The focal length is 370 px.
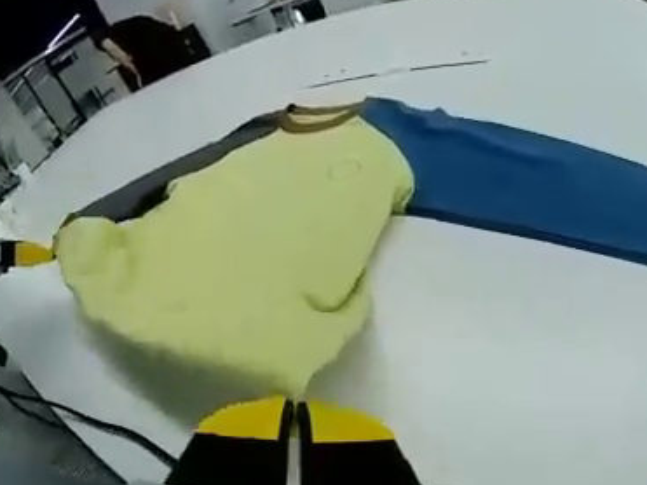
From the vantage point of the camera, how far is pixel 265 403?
0.343 feet

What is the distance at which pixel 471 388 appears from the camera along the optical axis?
16.8 cm

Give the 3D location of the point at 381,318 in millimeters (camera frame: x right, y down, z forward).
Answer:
(35, 46, 220)

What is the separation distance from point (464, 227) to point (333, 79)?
1.308ft

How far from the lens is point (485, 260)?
0.219m

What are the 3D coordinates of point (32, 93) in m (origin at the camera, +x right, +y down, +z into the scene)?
(-4.408, -2.260, 3.975)

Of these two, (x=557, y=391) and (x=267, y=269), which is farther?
(x=267, y=269)

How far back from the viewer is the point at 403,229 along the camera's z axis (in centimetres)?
26.6

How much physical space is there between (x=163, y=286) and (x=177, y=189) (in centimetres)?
17.3

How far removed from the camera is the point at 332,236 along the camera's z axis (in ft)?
0.897

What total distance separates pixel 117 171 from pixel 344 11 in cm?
200.8

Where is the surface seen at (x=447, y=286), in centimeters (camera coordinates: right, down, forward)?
(7.6, 2.8, 21.8)

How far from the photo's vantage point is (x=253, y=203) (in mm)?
351

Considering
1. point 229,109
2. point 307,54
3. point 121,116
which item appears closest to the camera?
point 229,109

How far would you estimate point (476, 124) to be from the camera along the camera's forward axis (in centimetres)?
31.7

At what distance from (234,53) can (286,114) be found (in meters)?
0.810

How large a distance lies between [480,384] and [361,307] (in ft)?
0.282

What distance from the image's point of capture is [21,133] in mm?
4027

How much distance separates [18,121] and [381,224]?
6.180m

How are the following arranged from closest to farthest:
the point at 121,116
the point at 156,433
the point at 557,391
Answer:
1. the point at 557,391
2. the point at 156,433
3. the point at 121,116

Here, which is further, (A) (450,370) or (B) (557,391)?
(A) (450,370)

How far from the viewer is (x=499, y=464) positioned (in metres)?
0.135

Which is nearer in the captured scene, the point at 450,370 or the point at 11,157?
the point at 450,370
